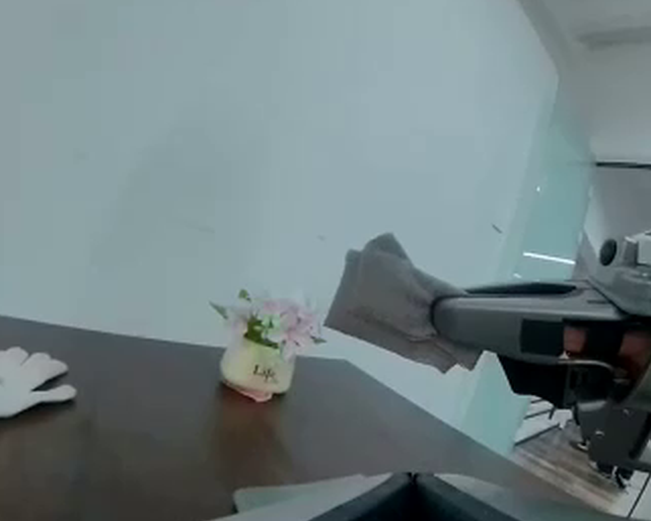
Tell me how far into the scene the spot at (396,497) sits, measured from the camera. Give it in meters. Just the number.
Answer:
0.078
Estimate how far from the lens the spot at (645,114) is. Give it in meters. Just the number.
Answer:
1.443
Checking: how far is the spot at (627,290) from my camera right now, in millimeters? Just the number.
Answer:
107
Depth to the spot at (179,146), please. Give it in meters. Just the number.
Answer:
0.658
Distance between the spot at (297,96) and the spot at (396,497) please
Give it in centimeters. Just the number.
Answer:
84.6
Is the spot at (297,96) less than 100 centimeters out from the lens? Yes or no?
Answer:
Yes.
